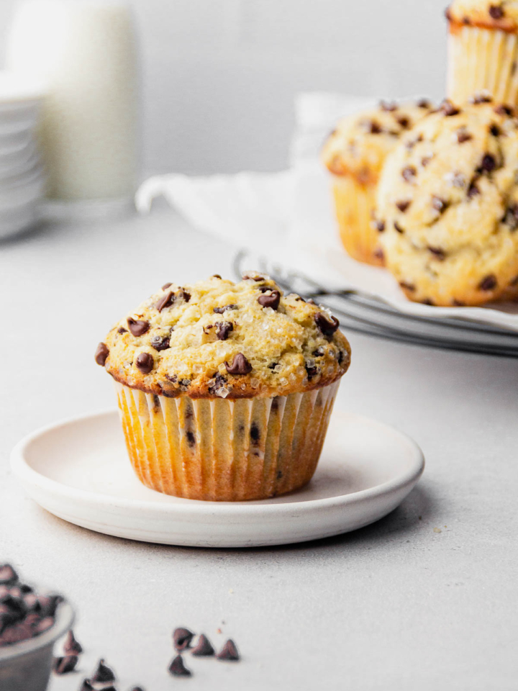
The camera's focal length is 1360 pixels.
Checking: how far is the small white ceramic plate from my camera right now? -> Approximately 406 mm.
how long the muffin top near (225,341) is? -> Approximately 78 mm.
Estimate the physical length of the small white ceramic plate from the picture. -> Approximately 122 mm.
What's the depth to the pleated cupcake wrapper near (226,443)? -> Approximately 429 mm.
